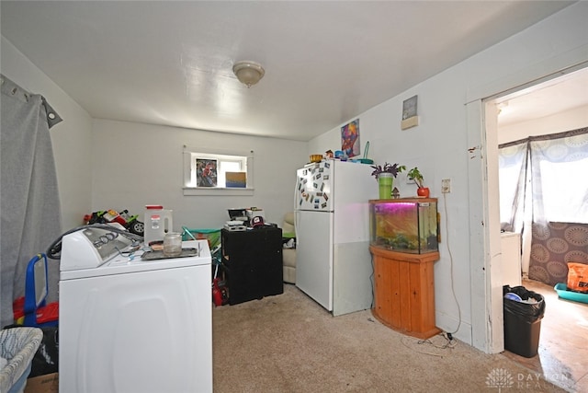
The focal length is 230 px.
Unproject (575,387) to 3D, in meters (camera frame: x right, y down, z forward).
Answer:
(1.74, 1.18, 1.45)

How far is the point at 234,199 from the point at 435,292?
299cm

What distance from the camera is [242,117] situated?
316 cm

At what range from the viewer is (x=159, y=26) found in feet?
4.93

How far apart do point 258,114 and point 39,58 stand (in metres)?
1.96

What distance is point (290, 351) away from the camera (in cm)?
185

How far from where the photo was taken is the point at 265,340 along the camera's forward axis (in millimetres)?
1999

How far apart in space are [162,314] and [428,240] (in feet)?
6.90

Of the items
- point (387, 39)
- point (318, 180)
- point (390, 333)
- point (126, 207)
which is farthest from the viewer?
point (126, 207)

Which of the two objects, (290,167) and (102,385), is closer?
(102,385)

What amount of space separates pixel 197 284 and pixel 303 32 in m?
1.68

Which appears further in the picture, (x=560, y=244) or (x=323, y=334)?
(x=560, y=244)

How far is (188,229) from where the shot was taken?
138 inches

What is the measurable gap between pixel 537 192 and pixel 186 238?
4.87 meters

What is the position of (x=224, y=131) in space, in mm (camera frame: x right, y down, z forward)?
(-1118, -1051, 3773)

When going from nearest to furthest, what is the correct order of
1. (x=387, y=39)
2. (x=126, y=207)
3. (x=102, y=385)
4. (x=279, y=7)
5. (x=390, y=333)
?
(x=102, y=385) < (x=279, y=7) < (x=387, y=39) < (x=390, y=333) < (x=126, y=207)

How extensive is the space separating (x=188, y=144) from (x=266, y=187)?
55.3 inches

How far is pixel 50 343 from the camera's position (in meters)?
1.19

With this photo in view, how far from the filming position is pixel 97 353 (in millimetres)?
1013

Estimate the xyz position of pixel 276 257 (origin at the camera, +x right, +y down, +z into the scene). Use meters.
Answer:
(-0.23, 0.77, 2.96)

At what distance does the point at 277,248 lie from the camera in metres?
2.98

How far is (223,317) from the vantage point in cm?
239
